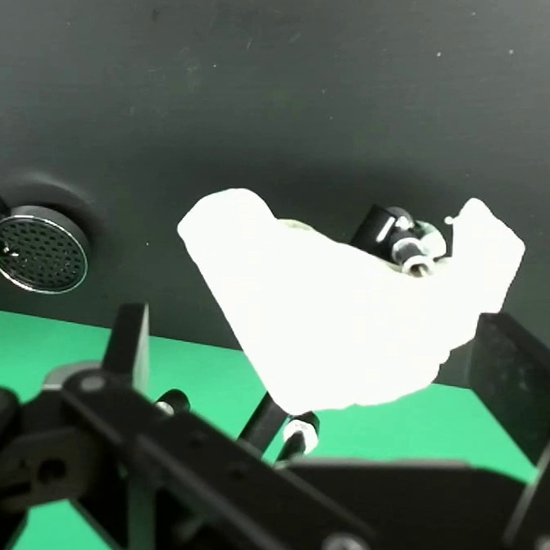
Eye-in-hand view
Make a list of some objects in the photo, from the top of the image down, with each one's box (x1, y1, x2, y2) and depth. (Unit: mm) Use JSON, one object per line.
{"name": "white cloth", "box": [178, 189, 525, 415], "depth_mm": 317}
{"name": "black metal fitting", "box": [350, 205, 443, 276], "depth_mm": 324}

